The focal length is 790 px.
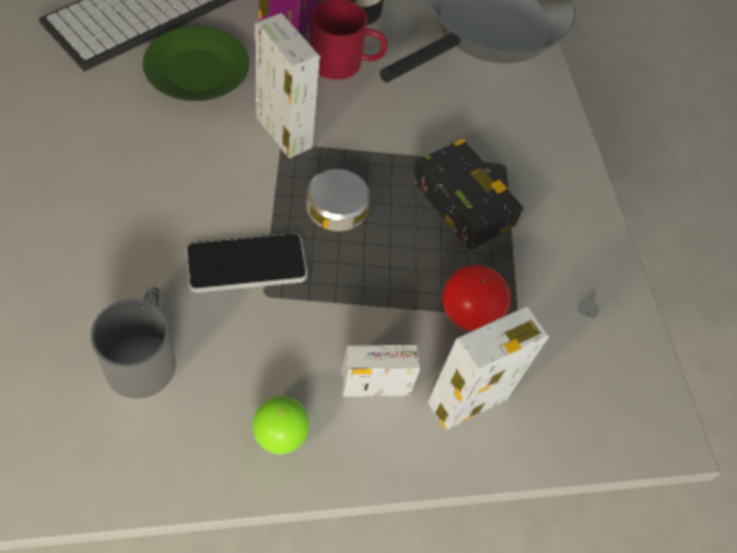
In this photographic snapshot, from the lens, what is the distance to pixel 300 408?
87.8 centimetres

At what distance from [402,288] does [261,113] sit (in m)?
0.337

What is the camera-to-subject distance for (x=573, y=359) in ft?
3.308

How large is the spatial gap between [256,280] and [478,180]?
33.0cm

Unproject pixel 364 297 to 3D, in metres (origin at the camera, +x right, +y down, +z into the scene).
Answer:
(-0.005, 0.027, 1.019)

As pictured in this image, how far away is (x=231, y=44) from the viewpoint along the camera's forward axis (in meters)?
1.212

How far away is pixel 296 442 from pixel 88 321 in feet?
1.009

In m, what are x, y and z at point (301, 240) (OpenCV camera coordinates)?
(-0.088, -0.047, 1.046)

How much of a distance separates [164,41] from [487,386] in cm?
73.1

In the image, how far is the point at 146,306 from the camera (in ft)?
2.916

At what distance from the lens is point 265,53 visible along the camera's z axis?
102.7 centimetres

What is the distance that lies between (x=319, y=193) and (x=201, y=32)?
0.369 meters

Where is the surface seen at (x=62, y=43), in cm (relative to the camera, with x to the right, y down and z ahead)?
(-46.3, -35.3, 117.9)

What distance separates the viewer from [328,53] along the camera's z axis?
1.175 meters

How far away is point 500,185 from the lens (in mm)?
1081

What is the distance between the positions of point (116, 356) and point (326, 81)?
21.21 inches

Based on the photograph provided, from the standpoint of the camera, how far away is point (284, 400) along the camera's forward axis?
0.878m

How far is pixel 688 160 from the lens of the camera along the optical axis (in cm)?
215.4
